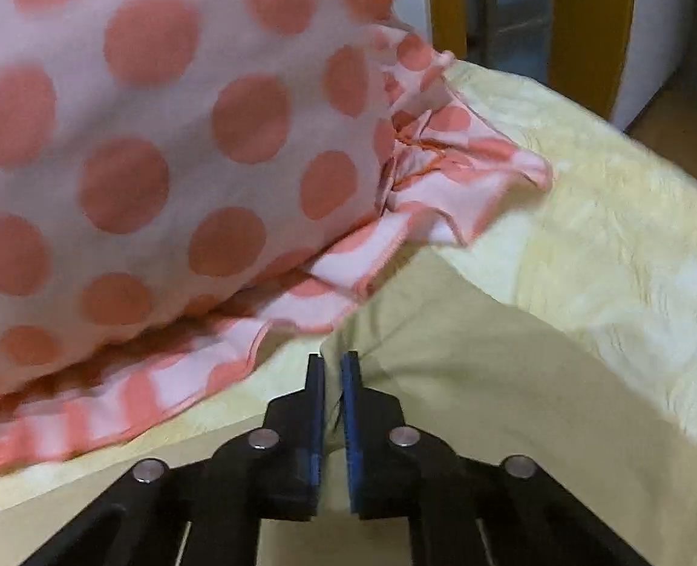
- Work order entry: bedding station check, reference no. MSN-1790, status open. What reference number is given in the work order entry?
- MSN-1790
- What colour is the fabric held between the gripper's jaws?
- Khaki or olive-beige
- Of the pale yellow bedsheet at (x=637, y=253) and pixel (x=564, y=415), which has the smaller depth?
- pixel (x=564, y=415)
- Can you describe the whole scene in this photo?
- A black two-jawed gripper reaches in from the bottom and is pinching a piece of plain fabric lying on a pale yellow patterned cloth surface. A polka-dot pillow with a ruffled edge sits at the upper left. Part of a floor and some brownish-yellow upright shapes show in the background at the upper right.
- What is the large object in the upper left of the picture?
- It is a polka-dot pillow with a ruffled edge.
